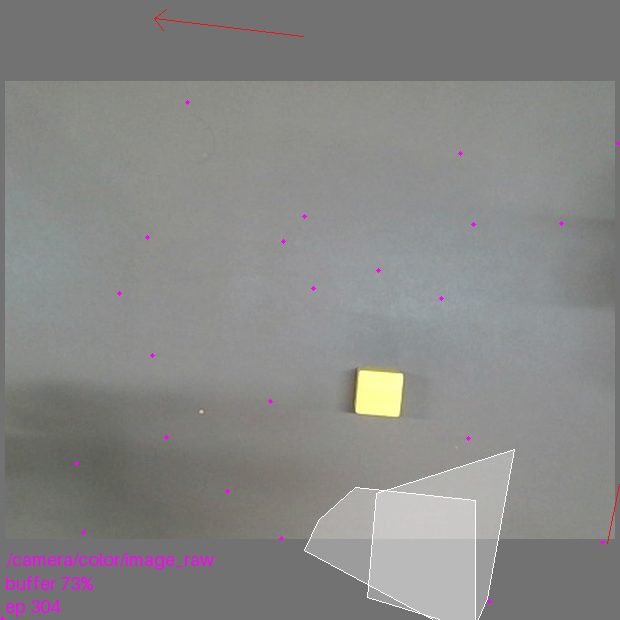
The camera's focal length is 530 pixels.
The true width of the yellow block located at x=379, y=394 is 2.1 inches.
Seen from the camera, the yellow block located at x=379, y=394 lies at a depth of 23.1 inches.
